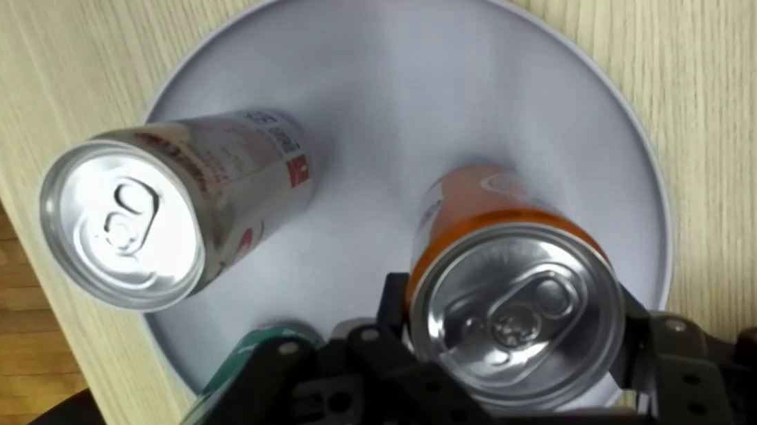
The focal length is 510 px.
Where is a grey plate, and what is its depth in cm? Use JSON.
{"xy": [424, 85], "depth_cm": 22.7}
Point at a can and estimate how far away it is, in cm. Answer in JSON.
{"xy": [171, 193], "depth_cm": 14.6}
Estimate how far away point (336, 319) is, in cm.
27.2
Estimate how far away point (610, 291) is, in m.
0.134
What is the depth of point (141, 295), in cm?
15.9
